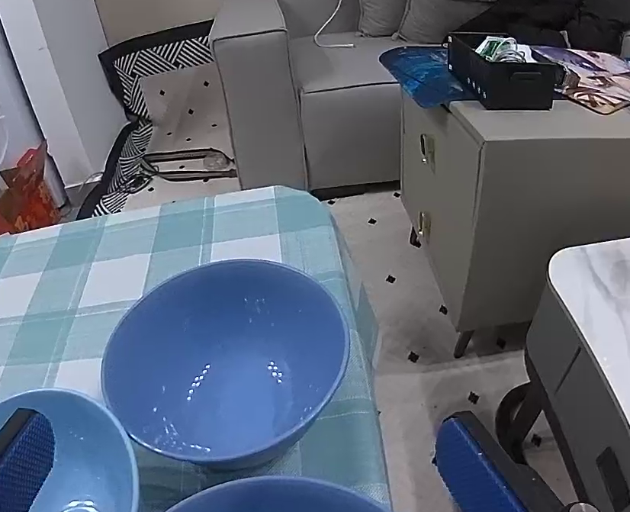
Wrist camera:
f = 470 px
- the point at (472,372) vs the point at (74,487) nearer: The point at (74,487).
- the point at (504,246) vs the point at (615,469) nearer: The point at (615,469).
- the point at (627,298) vs the point at (516,354) nearer: The point at (627,298).
- Euclidean distance the point at (615,469) to the point at (472,372): 464 millimeters.
- depth of the point at (342,97): 1125 millimeters.
